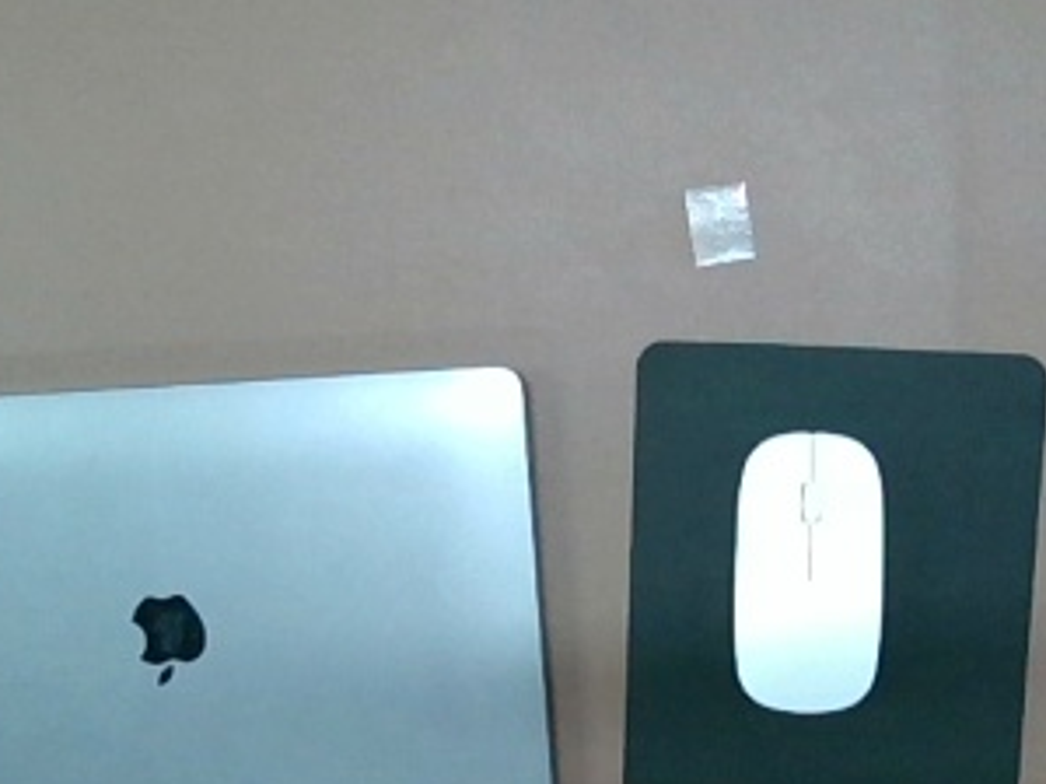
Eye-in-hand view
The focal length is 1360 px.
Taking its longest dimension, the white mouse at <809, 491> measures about 115 millimeters.
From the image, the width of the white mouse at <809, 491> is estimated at 58 millimeters.
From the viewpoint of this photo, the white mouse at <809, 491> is 547 millimeters away.
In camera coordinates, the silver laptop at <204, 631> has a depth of 561 millimeters.
